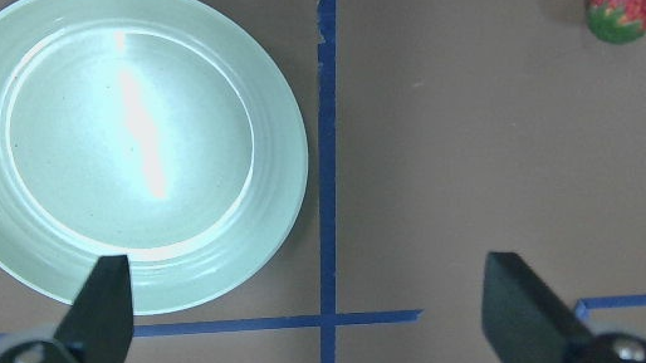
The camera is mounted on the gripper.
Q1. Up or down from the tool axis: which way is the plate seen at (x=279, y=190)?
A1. down

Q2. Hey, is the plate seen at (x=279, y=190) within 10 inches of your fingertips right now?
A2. yes

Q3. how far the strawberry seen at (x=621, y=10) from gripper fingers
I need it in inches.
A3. roughly 8.9 inches

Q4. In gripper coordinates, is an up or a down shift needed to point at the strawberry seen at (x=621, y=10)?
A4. up

